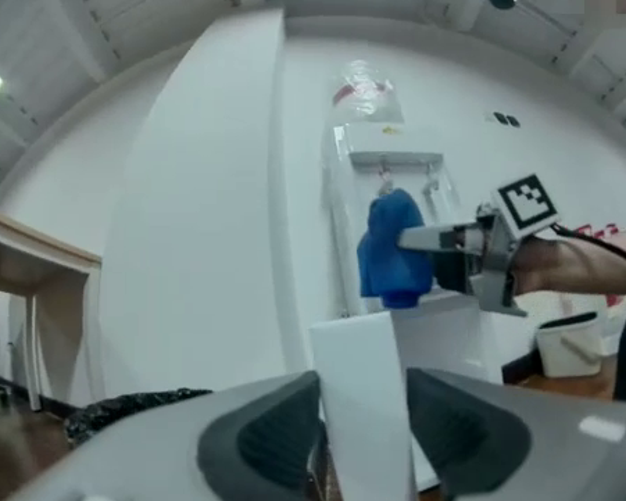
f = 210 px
[request] depth check: point <207, 307> vs point <479, 269>, which is farther
Return JSON.
[reply] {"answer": "point <207, 307>"}
[request] What is the distance between point <437, 96> and point <228, 153>, measured point to point? (in centimetres) Return JSON.
[reply] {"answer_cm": 119}
[request] For this photo, is point <331, 225> or point <437, 96> closer to the camera? Return JSON.
[reply] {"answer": "point <331, 225>"}
[request] How do point <228, 153> and point <367, 150> compare, which is closer to the camera? Return JSON.
[reply] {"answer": "point <367, 150>"}
[request] Based on this photo, what's the distance between point <479, 269> and point <331, 225>? (in centimetres) Return JSON.
[reply] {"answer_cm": 54}
